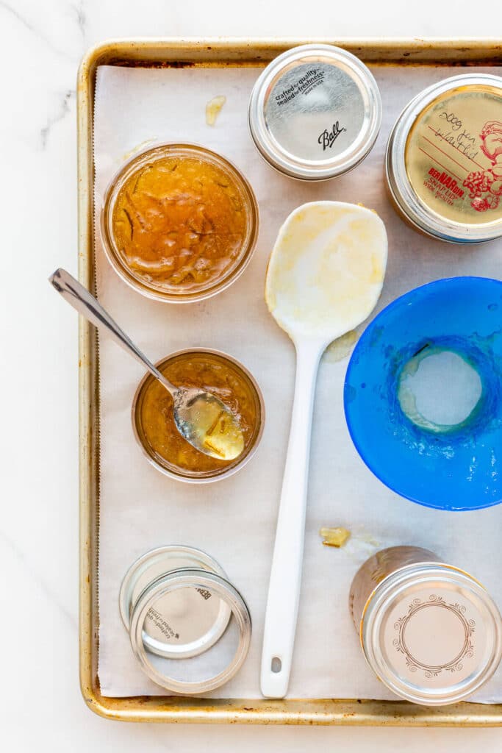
[INFO] viewer distance to the point at x=176, y=513: 59.8 cm.
[INFO] viewer distance to the point at x=176, y=385: 59.0 cm.
[INFO] viewer distance to the jar filled with marmalade near x=179, y=222: 57.5 cm.
[INFO] viewer distance to the white silicone spatula: 59.0 cm.
[INFO] viewer distance to the point at x=101, y=237: 58.5 cm.
